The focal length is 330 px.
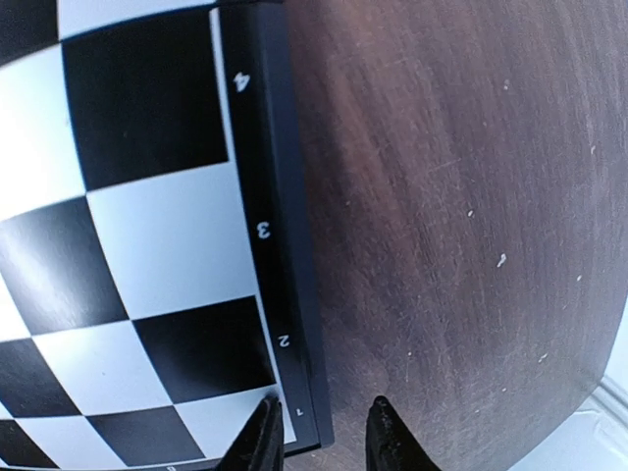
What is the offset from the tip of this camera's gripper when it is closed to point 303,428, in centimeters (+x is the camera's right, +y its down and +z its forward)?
(-0.7, 1.2, 0.8)

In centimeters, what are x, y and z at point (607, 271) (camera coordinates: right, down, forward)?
(20.2, 2.7, 17.1)

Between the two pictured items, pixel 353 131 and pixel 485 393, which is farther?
pixel 485 393

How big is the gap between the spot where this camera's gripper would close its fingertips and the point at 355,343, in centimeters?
2.9

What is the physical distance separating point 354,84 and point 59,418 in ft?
0.44

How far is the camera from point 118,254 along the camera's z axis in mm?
63

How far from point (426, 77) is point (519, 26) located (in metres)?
0.05

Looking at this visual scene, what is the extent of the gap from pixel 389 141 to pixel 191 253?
0.197 ft

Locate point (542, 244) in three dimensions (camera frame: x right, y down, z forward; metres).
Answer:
(0.103, 0.005, 0.130)

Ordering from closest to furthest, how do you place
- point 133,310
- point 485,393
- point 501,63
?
point 133,310 → point 501,63 → point 485,393

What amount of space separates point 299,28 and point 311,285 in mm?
65

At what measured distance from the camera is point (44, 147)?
0.163 ft

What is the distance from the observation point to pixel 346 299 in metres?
0.10

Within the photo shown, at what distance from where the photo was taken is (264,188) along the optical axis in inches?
2.68

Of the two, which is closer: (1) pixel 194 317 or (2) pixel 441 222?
(1) pixel 194 317

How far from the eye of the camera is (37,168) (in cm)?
5.1

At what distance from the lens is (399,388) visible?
133mm

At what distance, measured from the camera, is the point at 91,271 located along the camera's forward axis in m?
0.06

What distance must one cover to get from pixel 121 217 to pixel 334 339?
7.8cm

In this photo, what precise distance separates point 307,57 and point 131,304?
73 millimetres

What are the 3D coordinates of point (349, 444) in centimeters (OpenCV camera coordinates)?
(1.5, 10.4, 14.1)

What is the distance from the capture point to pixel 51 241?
56mm

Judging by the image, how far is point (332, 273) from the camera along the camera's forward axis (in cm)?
10.0

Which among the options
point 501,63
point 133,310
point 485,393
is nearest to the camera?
point 133,310

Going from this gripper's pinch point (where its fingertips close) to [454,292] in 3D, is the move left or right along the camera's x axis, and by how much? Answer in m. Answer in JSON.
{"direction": "right", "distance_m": 0.051}

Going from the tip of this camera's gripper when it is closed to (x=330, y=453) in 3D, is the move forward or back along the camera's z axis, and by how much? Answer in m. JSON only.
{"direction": "forward", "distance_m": 0.047}

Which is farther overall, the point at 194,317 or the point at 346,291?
the point at 346,291
